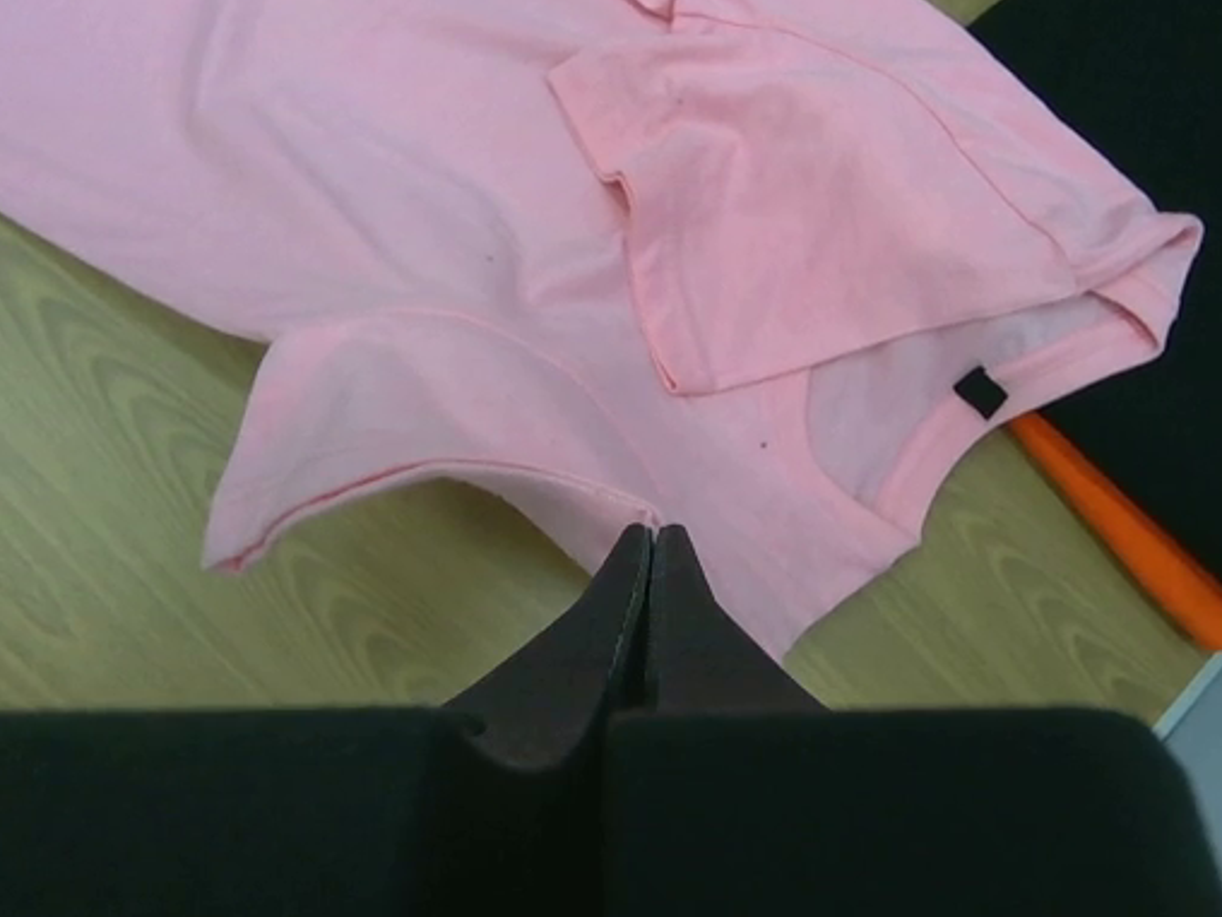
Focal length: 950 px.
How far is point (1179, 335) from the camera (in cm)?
40.3
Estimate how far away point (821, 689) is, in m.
0.40
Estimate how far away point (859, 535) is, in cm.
40.5
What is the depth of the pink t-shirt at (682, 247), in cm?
37.6
